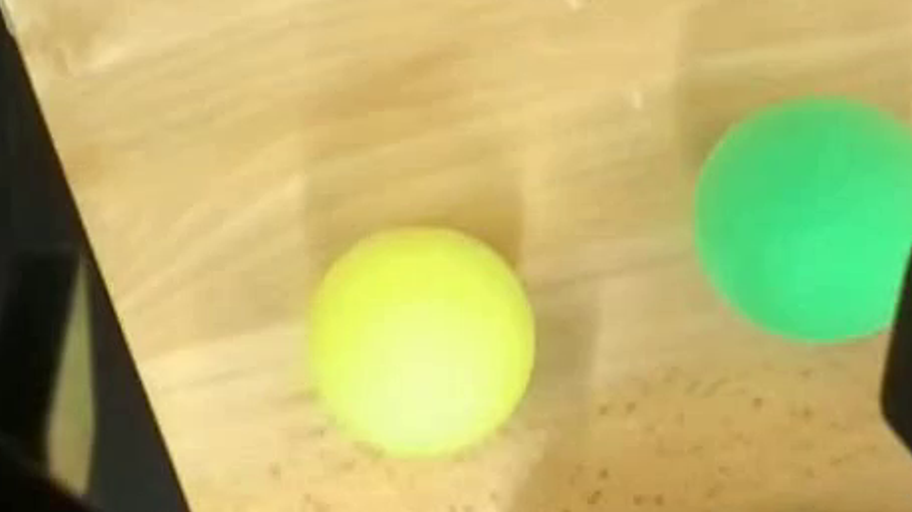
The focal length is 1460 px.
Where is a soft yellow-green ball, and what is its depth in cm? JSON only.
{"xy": [419, 311], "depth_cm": 37.1}
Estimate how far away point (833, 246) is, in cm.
33.1
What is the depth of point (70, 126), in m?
0.417
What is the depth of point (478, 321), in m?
0.370
